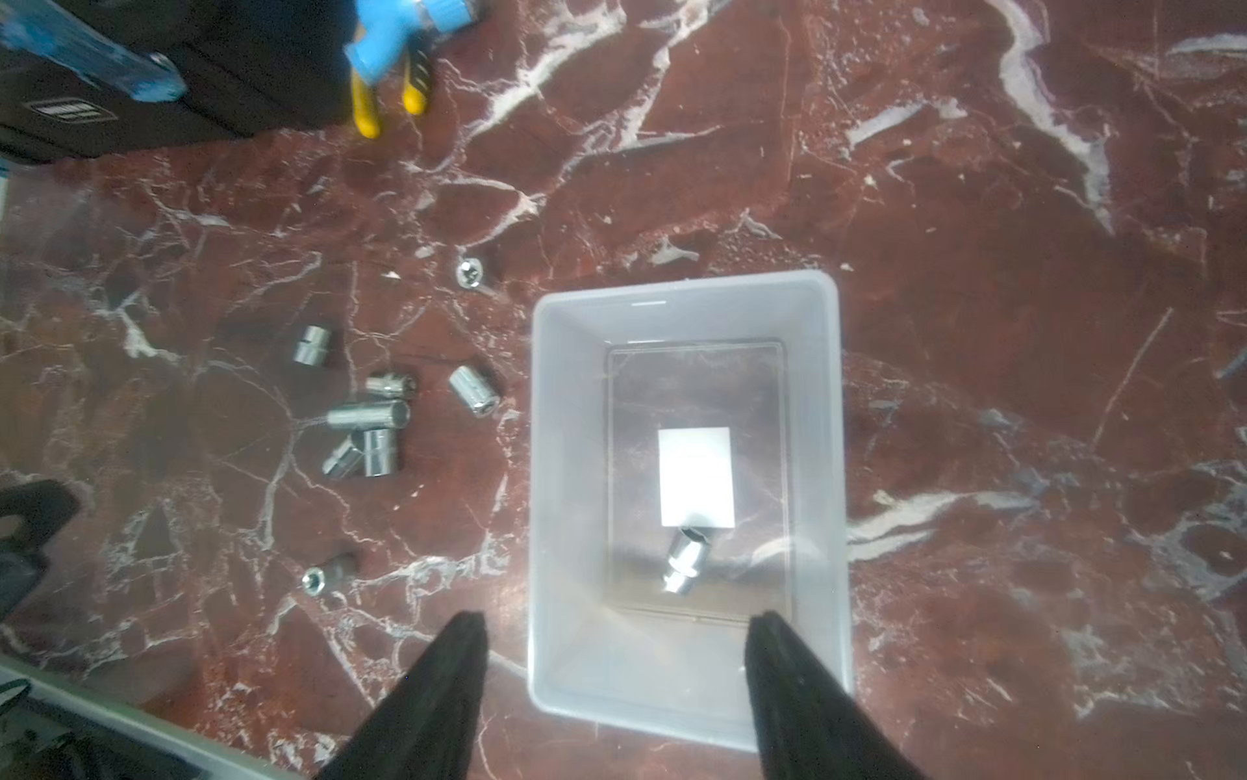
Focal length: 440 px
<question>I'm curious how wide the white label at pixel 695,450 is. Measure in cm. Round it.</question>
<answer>Looks like 4 cm.</answer>
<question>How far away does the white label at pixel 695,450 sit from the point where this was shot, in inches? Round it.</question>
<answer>I'd estimate 9 in.</answer>
